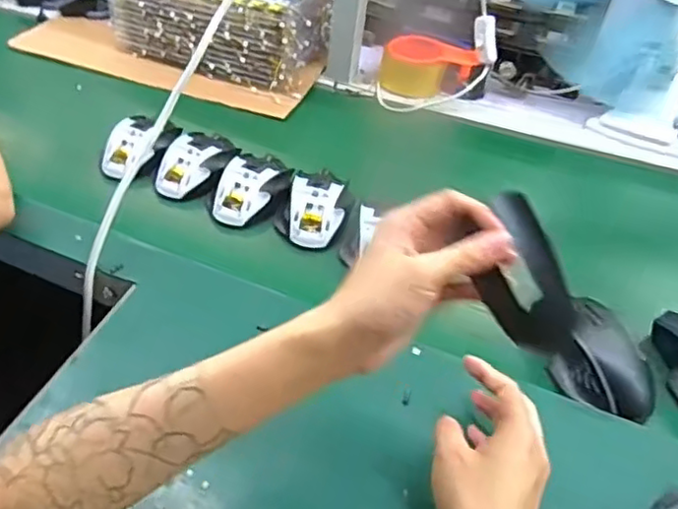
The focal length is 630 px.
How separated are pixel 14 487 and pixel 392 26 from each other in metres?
0.86

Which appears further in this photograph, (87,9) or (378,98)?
(87,9)

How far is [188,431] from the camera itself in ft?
1.18

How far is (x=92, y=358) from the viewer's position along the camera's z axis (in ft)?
1.69

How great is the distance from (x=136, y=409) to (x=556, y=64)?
77.4cm

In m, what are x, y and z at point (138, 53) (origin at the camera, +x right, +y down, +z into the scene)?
(-0.311, -0.311, 0.913)

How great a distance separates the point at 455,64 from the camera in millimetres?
887

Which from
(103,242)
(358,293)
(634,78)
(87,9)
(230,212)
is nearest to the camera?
(358,293)

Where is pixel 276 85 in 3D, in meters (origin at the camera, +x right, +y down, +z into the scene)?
(-0.088, -0.235, 0.847)

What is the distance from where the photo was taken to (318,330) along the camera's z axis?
1.183 feet

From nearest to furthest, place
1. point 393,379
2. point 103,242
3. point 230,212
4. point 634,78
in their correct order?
point 393,379, point 103,242, point 230,212, point 634,78

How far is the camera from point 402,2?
952mm

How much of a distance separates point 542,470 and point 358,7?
622 mm

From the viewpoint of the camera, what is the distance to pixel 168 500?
436 millimetres

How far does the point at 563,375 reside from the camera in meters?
0.56

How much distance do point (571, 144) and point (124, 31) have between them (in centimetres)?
65.8

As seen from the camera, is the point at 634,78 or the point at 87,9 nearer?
the point at 634,78

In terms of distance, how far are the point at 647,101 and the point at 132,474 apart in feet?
2.60

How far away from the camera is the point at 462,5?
2.946 ft

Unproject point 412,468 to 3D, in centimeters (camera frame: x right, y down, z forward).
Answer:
(5.0, 15.1, 48.0)

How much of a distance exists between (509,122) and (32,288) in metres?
0.65

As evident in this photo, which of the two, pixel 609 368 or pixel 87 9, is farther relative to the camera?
pixel 87 9

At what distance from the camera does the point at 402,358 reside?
54.8cm
